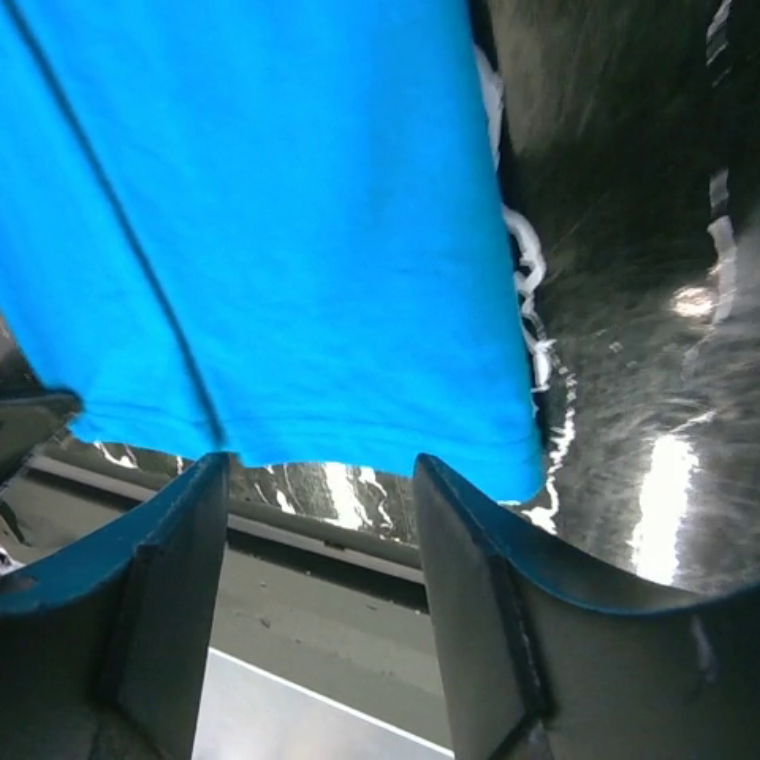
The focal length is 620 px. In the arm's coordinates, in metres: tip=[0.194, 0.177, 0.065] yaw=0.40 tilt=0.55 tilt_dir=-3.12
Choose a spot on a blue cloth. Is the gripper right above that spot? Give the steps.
Blue cloth: pixel (222, 206)
Going straight down, the gripper lands at: (407, 354)
Offset right in the image ≈ -0.063 m
Offset up in the image ≈ 0.034 m
Image right, in the arm's axes = (cos(yaw), sin(yaw)) = (cos(0.40), sin(0.40)) = (0.921, 0.389)
Image up, in the arm's axes = (-sin(yaw), cos(yaw)) = (-0.389, 0.921)
Move = offset right × image right + offset up × image up = -0.063 × (0.921, 0.389) + 0.034 × (-0.389, 0.921) = (-0.071, 0.007) m
Goal = tip + move = (0.194, 0.177) + (-0.071, 0.007) = (0.123, 0.184) m
Distance to move = √((-0.071)² + 0.007²) = 0.071 m
Lined up (within 0.02 m)? 0.071 ≥ 0.02, so no
